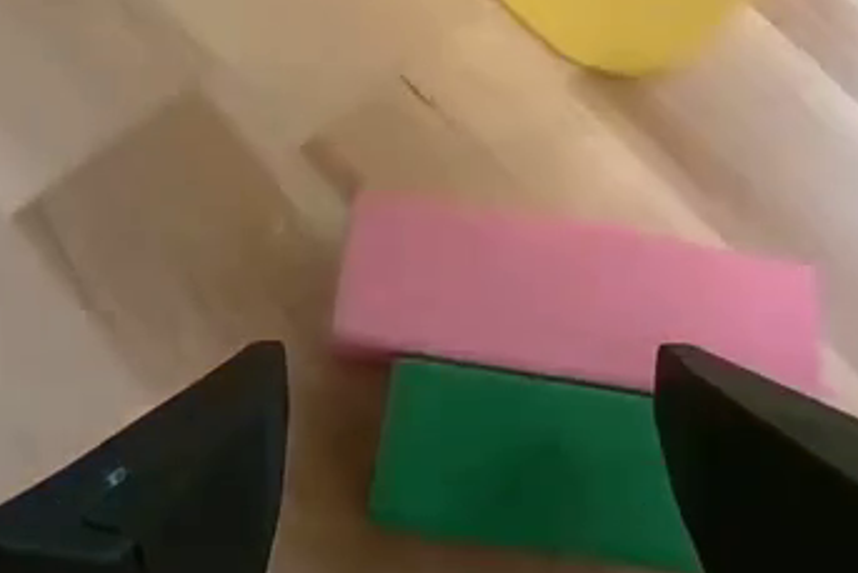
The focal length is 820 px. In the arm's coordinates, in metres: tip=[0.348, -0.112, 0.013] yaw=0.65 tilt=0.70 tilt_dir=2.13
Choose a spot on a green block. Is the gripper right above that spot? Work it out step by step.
Green block: at (519, 456)
Where the gripper would land: (486, 381)
Gap right in the image ≈ 0.004 m
Gap up in the image ≈ -0.010 m
Image right, in the arm's axes = (cos(yaw), sin(yaw)) = (cos(0.65), sin(0.65)) = (0.796, 0.605)
Image up, in the arm's axes = (-sin(yaw), cos(yaw)) = (-0.605, 0.796)
Move = gap right × image right + gap up × image up = 0.004 × (0.796, 0.605) + (-0.010) × (-0.605, 0.796) = (0.009, -0.006) m
Goal = tip + move = (0.348, -0.112) + (0.009, -0.006) = (0.357, -0.118) m
Distance to move = √(0.009² + (-0.006)²) = 0.011 m
Lined up (within 0.02 m)? 0.011 < 0.02, so yes
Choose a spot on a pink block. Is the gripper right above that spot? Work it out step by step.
Pink block: at (519, 294)
Where the gripper would land: (486, 381)
Gap right in the image ≈ 0.005 m
Gap up in the image ≈ 0.013 m
Image right, in the arm's axes = (cos(yaw), sin(yaw)) = (cos(0.65), sin(0.65)) = (0.796, 0.605)
Image up, in the arm's axes = (-sin(yaw), cos(yaw)) = (-0.605, 0.796)
Move = gap right × image right + gap up × image up = 0.005 × (0.796, 0.605) + 0.013 × (-0.605, 0.796) = (-0.004, 0.013) m
Goal = tip + move = (0.348, -0.112) + (-0.004, 0.013) = (0.344, -0.099) m
Distance to move = √((-0.004)² + 0.013²) = 0.014 m
Lined up (within 0.02 m)? 0.014 < 0.02, so yes
